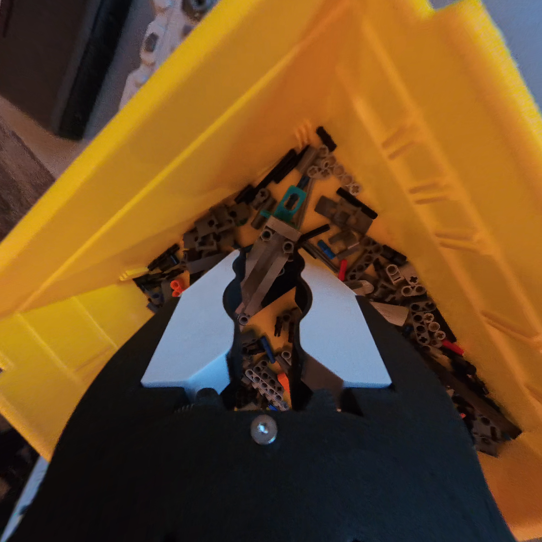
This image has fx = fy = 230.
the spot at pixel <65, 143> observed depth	0.17 m
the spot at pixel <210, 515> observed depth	0.04 m
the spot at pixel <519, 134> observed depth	0.05 m
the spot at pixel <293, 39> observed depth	0.07 m
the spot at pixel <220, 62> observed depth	0.06 m
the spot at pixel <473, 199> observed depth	0.08 m
